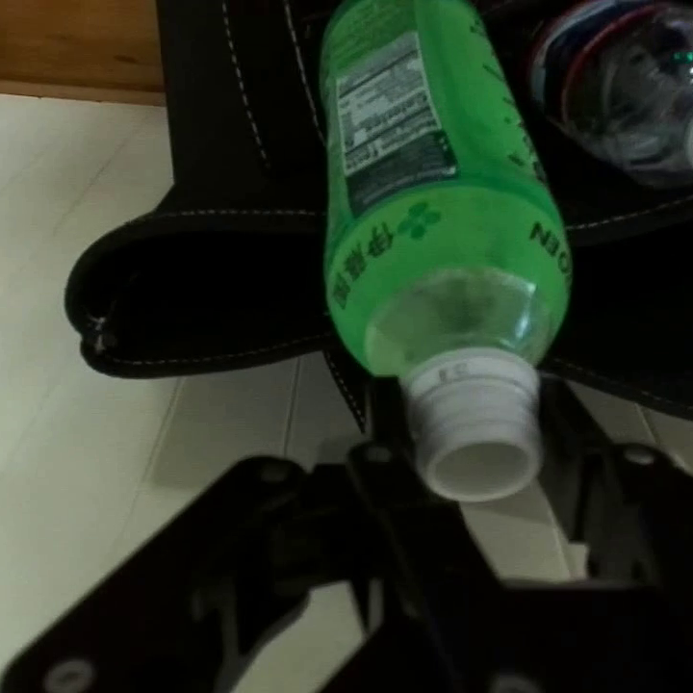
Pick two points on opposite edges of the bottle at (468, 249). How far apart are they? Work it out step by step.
Actual span ≈ 6.2 cm
Edges: (325, 253), (568, 247)
Apparent span = √((568 - 325)² + (253 - 247)²) = 243 px
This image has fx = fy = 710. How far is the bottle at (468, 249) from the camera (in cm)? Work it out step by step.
Distance = focal length · actual span / apparent span = 710 · 6.2 / 243 = 18.1 cm
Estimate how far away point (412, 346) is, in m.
0.167
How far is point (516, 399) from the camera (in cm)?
15.0
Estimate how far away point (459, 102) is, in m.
0.196
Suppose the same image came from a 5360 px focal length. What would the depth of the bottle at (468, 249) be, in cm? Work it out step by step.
Distance = focal length · actual span / apparent span = 5360 · 6.2 / 243 = 136.8 cm
